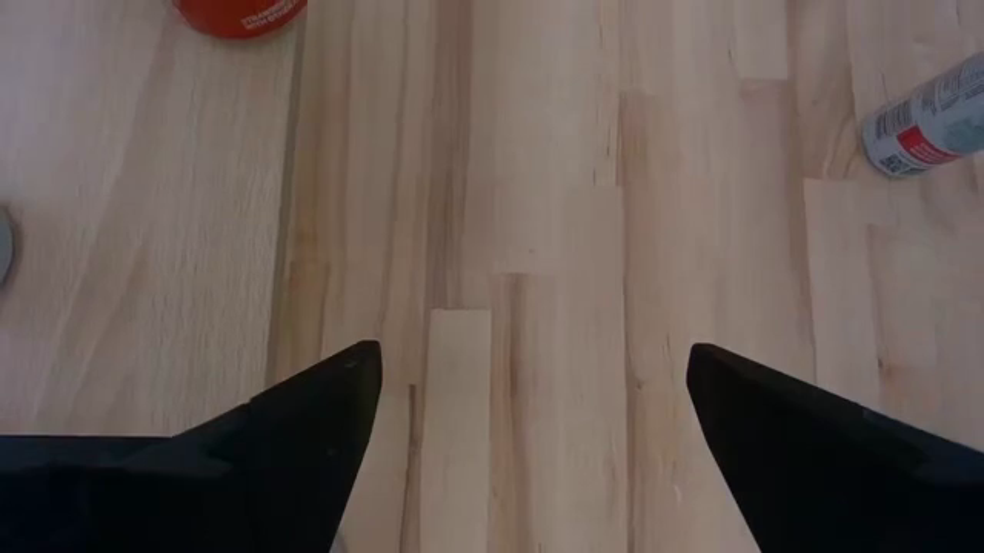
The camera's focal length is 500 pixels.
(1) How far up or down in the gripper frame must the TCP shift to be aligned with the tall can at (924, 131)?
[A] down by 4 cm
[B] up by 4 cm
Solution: [B] up by 4 cm
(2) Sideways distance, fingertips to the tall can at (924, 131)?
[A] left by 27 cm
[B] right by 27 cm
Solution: [B] right by 27 cm
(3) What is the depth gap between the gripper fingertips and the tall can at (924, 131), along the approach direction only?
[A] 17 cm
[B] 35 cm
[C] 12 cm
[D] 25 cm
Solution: [D] 25 cm
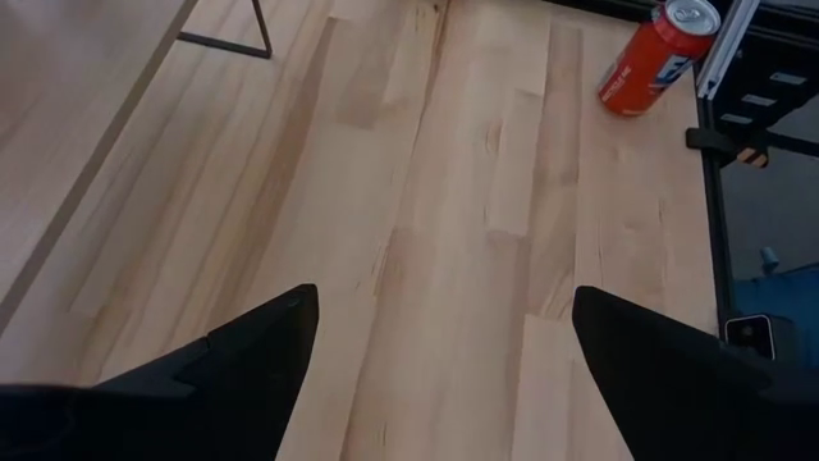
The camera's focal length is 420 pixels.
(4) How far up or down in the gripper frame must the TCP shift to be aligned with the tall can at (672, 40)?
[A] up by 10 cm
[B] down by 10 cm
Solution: [A] up by 10 cm
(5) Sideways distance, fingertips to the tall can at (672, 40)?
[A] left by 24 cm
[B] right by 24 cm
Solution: [B] right by 24 cm
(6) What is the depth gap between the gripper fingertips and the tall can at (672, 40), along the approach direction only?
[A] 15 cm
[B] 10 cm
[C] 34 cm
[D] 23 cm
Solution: [C] 34 cm
